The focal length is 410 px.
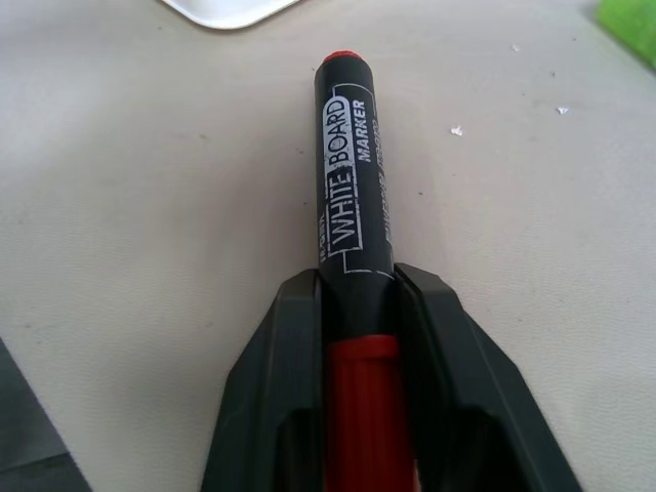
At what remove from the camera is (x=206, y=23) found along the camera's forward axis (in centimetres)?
16.1

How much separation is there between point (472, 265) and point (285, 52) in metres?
0.106

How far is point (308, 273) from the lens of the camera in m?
0.089

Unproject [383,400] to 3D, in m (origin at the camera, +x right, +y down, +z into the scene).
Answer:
(0.011, 0.028, 0.073)

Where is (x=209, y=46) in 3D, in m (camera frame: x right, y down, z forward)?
(-0.044, -0.078, 0.157)

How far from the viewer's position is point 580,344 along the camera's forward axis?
9.7cm

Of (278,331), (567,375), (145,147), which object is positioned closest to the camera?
(278,331)

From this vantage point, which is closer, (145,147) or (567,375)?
(567,375)

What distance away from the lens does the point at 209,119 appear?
0.449ft

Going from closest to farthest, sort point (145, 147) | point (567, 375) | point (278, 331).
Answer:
1. point (278, 331)
2. point (567, 375)
3. point (145, 147)

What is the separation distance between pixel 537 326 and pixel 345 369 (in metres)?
0.055

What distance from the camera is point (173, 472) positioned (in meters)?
0.082

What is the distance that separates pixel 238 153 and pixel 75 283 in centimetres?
6.0

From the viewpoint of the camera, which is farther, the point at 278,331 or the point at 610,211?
the point at 610,211

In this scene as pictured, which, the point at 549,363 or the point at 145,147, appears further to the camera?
the point at 145,147

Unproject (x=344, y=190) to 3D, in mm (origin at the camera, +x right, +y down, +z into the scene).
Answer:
(5, -13, 96)

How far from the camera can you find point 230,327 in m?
0.099

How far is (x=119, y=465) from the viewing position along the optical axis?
8.3 centimetres

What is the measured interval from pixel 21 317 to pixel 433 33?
16.9cm

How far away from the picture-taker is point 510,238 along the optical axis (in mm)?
113

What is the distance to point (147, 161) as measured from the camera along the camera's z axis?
0.128 m

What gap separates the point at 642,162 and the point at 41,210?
186 millimetres

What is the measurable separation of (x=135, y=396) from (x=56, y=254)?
49 millimetres
